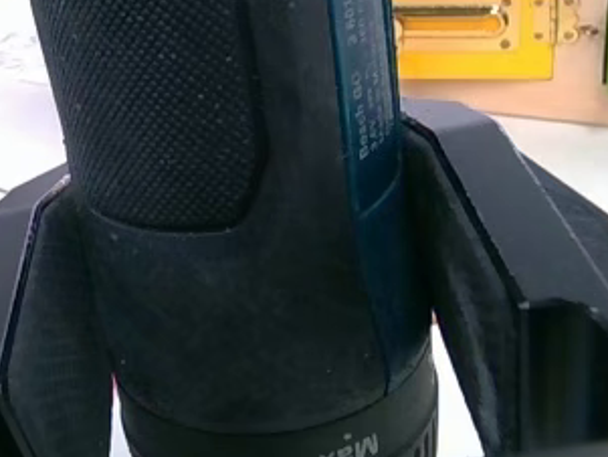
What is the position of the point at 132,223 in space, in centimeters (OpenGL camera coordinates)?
(-1.6, 0.0, -7.6)

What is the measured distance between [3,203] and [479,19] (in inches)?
15.71

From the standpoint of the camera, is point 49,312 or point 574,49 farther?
point 574,49

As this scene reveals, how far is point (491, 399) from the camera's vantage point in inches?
2.78

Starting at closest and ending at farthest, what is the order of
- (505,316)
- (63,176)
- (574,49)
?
(505,316)
(63,176)
(574,49)

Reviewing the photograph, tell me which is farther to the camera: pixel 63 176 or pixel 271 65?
pixel 63 176

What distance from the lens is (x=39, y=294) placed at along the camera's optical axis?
7.3 centimetres

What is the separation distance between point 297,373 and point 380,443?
1.5 centimetres

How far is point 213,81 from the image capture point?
0.217ft

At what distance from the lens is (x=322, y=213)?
0.074 metres

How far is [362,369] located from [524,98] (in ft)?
1.340

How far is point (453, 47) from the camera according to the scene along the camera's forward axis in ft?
1.500

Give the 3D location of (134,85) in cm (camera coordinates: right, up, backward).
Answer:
(-1.5, 1.2, -6.8)

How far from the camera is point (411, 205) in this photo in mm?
85

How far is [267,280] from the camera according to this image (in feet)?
0.250

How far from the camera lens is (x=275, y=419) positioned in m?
0.085

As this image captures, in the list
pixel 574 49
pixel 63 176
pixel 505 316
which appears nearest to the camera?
pixel 505 316

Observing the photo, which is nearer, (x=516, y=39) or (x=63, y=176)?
(x=63, y=176)

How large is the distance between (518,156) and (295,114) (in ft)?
0.075

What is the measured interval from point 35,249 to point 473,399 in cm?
4.4

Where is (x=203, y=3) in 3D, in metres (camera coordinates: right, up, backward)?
(-0.008, 0.018, -0.063)

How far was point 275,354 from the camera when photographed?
81 millimetres

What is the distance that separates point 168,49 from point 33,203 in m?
0.029
